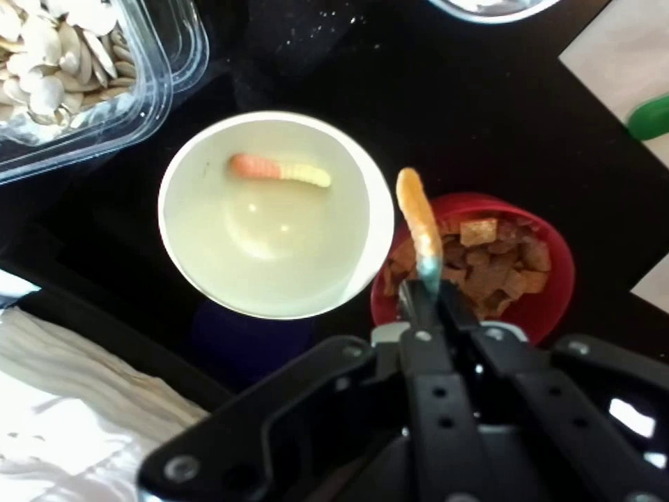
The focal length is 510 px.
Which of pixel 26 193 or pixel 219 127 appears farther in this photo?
pixel 26 193

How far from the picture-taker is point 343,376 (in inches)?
4.43

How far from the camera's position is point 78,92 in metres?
0.229

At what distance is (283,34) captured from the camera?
0.269m

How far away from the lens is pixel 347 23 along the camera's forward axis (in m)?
0.267

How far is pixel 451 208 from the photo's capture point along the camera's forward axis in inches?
10.93

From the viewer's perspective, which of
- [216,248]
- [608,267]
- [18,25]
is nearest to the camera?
[18,25]

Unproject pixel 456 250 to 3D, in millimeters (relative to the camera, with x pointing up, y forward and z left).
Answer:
(0, 309, -74)

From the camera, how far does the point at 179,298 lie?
350mm

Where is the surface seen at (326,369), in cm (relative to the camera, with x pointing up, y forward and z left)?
(-2.6, 11.2, 0.2)

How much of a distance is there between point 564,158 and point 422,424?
0.864 ft

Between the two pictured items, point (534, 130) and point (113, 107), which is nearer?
point (113, 107)

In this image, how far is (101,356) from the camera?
321 mm

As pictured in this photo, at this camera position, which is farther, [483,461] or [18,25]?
[18,25]

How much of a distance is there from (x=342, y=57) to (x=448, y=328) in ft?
0.600

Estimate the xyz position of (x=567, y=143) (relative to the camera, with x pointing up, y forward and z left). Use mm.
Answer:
(63, 300, -137)

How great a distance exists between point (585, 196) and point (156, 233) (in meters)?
0.270

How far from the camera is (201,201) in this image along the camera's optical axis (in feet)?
0.892

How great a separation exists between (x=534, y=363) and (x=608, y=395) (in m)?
0.018

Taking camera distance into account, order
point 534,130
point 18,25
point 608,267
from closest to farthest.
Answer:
point 18,25 < point 534,130 < point 608,267

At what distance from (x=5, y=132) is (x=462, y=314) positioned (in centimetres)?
21.7

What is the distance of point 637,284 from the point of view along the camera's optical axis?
35.1 centimetres
